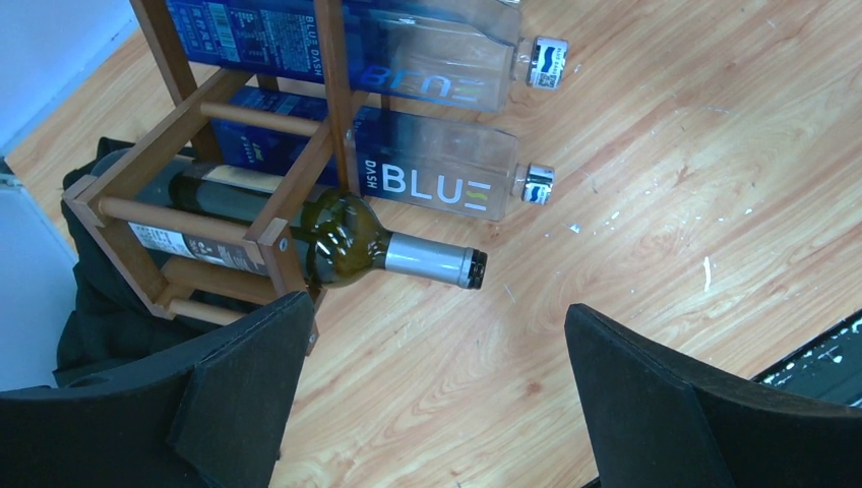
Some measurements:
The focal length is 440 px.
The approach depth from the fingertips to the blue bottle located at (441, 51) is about 20.5 cm.
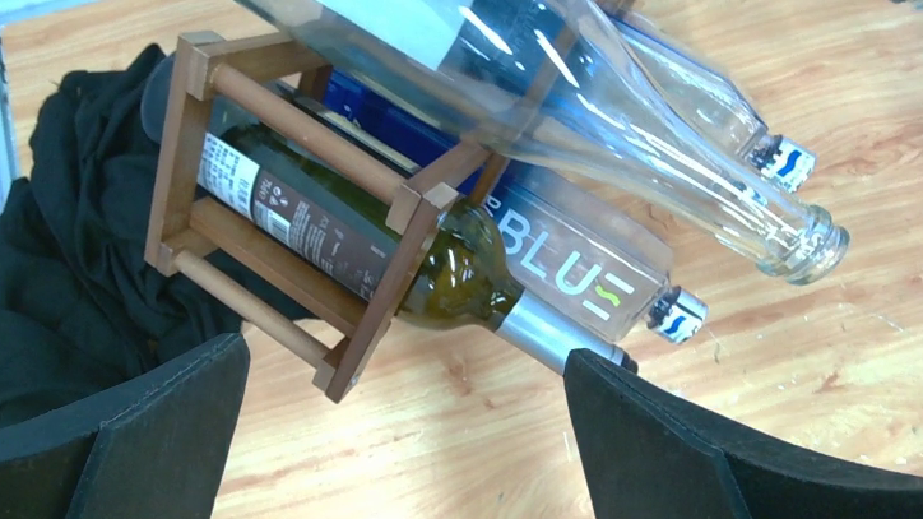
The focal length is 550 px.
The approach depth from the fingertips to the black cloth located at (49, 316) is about 15.1 cm.
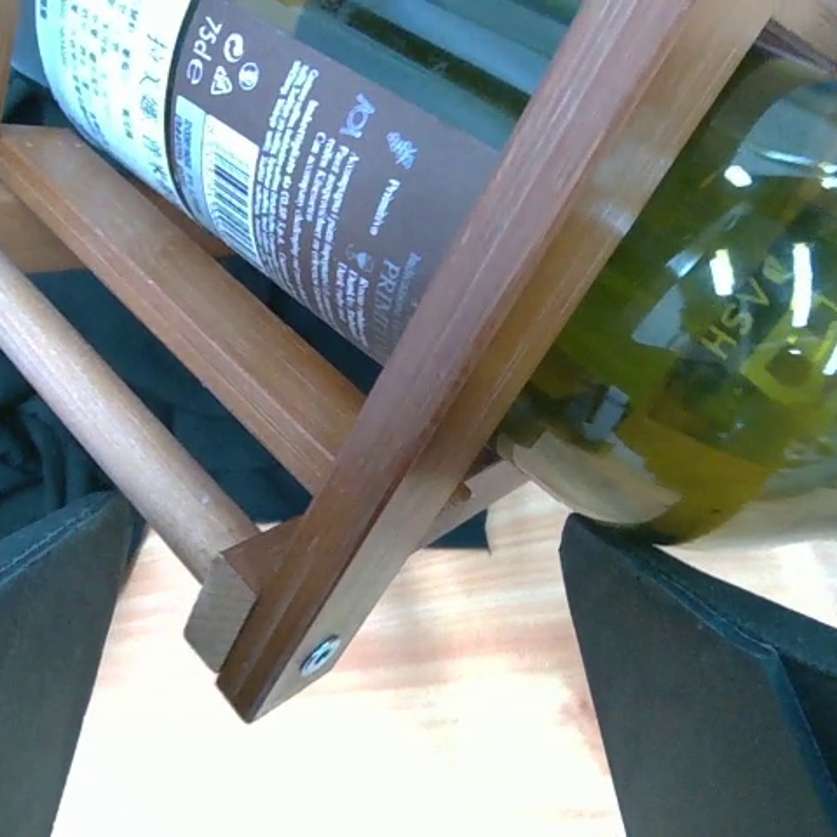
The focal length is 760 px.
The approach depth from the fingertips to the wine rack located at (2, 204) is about 5.1 cm.
